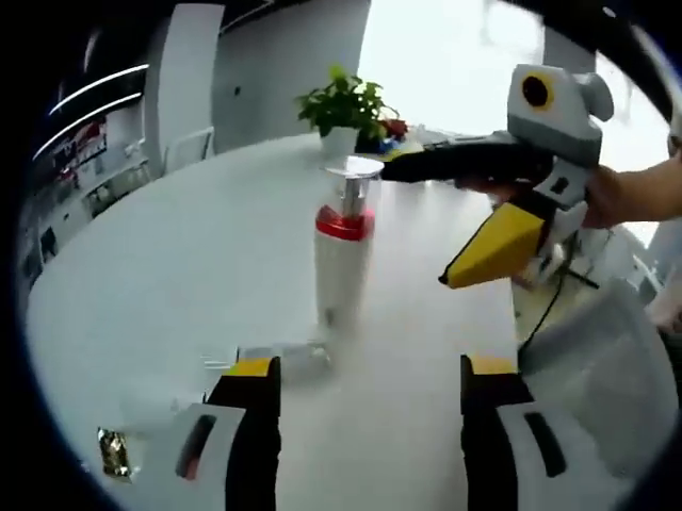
What's the depth to the white pump bottle at (343, 261)? Give it in mm. Digits only.
165

Measure the potted plant at (346, 106) to the surface at (467, 375), straight line. Give it in mm. Digits only.
868

How far away does the surface at (443, 264) sit from the point where this was shot? Give it in mm. Digits only.
351

Depth reading at the potted plant at (346, 106)? Give it in mm. Digits only.
684

please estimate depth for the surface at (225, 163)
Give it in mm. Digits only.
717

Measured from the camera, is the surface at (191, 267) farther than the surface at (467, 375)?
yes

Depth estimate for the surface at (469, 388), please. Give it in mm. Digits only.
71

